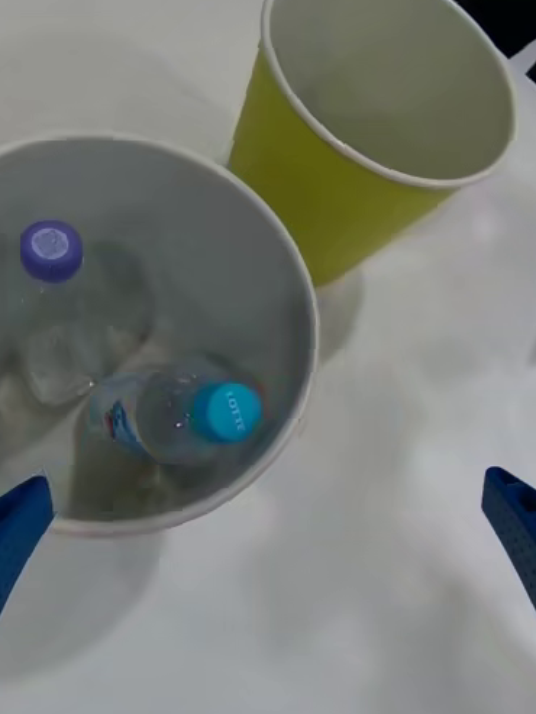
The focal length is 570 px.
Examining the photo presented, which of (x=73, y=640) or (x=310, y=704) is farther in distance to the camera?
(x=310, y=704)

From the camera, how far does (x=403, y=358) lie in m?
0.592

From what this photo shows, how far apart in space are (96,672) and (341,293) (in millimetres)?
396

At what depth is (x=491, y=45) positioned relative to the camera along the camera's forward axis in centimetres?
42.8

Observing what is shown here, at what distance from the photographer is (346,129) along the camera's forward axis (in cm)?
55.3

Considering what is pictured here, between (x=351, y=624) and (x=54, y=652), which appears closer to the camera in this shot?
(x=54, y=652)

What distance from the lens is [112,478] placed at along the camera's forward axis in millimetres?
450

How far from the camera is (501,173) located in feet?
2.403

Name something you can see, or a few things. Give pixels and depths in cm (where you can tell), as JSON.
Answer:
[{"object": "green bin", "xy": [333, 197], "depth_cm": 40.1}, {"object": "plastic bottle", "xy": [167, 414]}, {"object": "purple-blue cap", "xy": [51, 249], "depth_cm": 28.5}]

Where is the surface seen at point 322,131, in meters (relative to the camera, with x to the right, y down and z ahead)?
(0.034, -0.143, 0.353)

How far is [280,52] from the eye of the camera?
44.5 cm

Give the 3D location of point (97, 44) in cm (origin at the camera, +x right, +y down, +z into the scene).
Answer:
(-18.3, -33.7, 59.5)

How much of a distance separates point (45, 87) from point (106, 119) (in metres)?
0.066

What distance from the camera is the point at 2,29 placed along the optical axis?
0.563 metres

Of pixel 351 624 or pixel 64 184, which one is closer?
pixel 64 184

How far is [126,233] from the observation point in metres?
0.370

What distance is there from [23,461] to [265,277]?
246 mm

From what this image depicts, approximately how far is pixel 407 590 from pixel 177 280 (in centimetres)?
34.2
